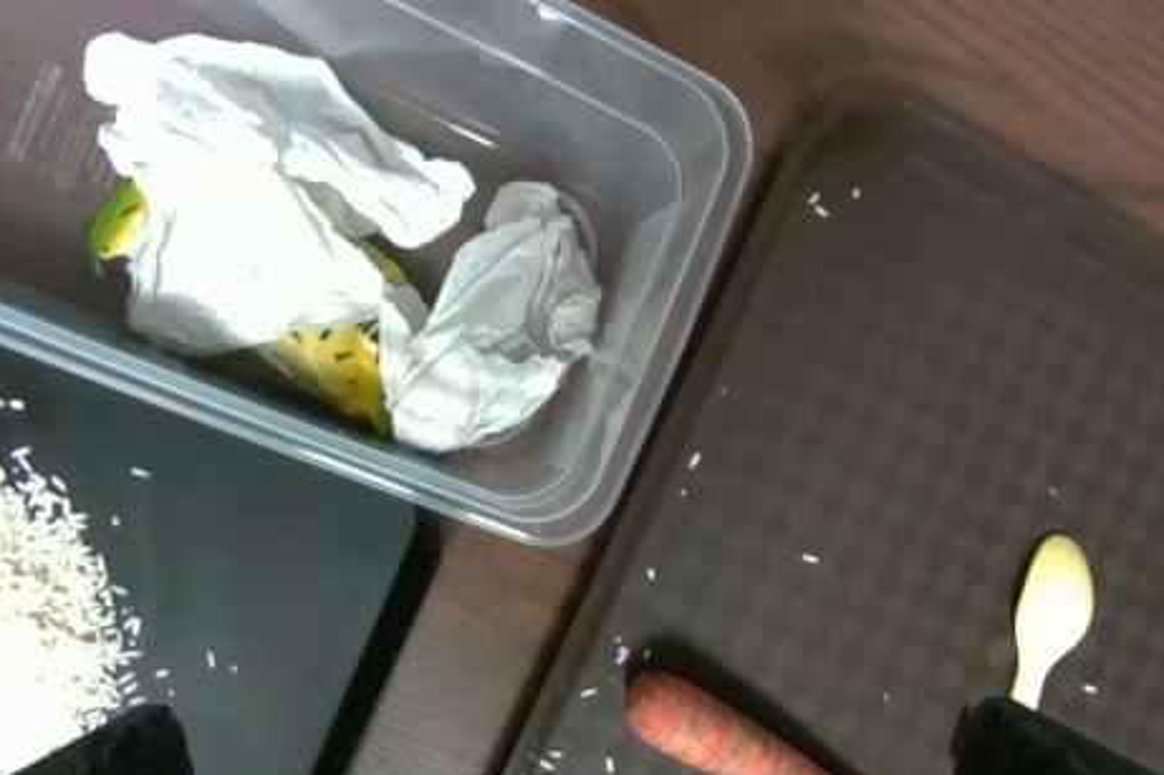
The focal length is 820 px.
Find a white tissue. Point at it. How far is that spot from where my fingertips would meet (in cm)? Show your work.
Where the fingertips would meet: at (558, 745), depth ≈ 9.5 cm
White tissue: at (473, 367), depth ≈ 26.0 cm
Forward = object depth - fingertip depth = 26.0 - 9.5 = 16.5 cm
Right of the fingertips ≈ -2.8 cm
Down from the fingertips ≈ -6.1 cm
Distance = √(forward² + right² + down²) = √(16.5² + (-2.8)² + (-6.1)²) = 17.8 cm
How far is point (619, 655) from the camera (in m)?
0.316
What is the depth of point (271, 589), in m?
0.295
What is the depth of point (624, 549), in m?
0.314
